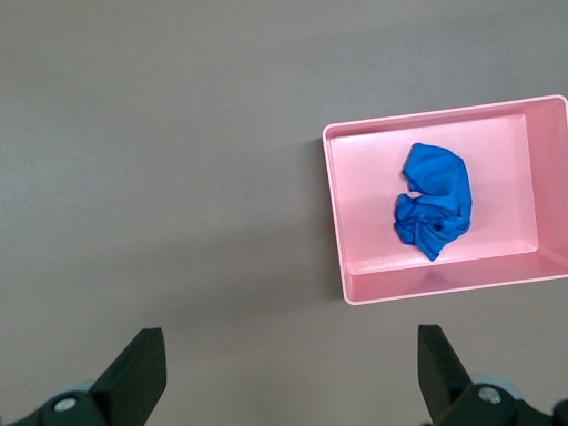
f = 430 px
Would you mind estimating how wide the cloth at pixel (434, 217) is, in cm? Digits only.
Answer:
10.6
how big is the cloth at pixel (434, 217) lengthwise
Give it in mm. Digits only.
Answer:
160
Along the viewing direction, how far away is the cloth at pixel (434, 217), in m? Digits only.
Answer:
0.623
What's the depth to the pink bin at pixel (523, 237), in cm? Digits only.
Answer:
66.4
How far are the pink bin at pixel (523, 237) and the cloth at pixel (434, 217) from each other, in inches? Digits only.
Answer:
6.3
